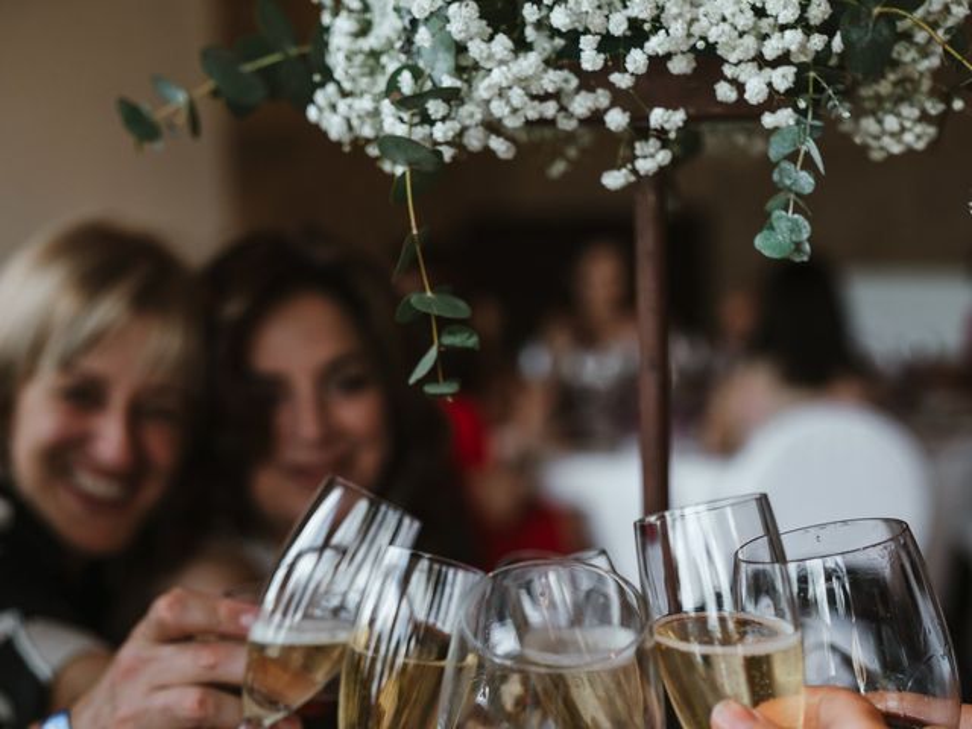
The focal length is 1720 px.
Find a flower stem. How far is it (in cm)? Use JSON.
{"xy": [422, 266], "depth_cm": 106.9}
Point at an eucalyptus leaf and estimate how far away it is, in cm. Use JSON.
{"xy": [866, 41], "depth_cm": 104.5}
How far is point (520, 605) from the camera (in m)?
1.00
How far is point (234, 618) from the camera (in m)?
1.18
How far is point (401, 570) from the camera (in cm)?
106.4
